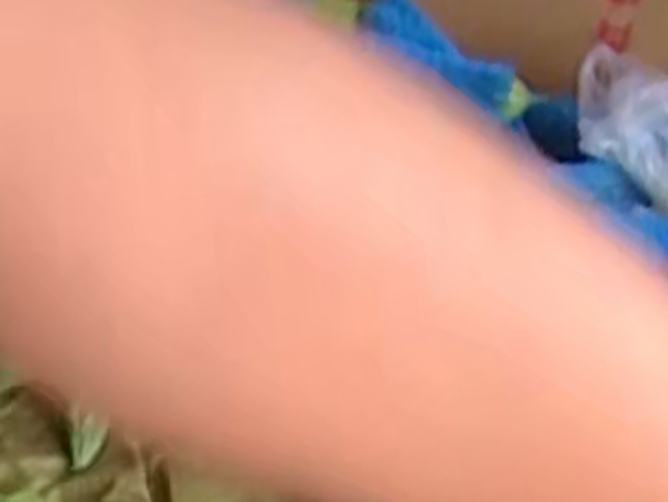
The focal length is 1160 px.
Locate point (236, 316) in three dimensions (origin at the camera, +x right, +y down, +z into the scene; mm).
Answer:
(-18, 12, 211)

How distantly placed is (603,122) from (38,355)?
859 mm

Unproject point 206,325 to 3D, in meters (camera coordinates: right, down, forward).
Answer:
(-0.023, 0.014, 0.213)

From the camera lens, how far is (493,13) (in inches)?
41.11

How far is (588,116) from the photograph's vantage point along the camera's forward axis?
1.025 meters

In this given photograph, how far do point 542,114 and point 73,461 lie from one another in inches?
20.40

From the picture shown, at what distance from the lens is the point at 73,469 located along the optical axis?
0.830 meters

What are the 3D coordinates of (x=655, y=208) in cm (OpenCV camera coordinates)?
(27.7, -3.7, 101.4)

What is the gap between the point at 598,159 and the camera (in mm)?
1020

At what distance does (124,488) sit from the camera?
806mm

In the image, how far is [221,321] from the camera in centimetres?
21.1

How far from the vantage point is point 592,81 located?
1.016 m

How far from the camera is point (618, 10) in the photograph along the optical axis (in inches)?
42.03

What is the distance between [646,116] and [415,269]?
84.2 cm

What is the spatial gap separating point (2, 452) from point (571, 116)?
57.3cm

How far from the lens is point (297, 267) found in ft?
0.670
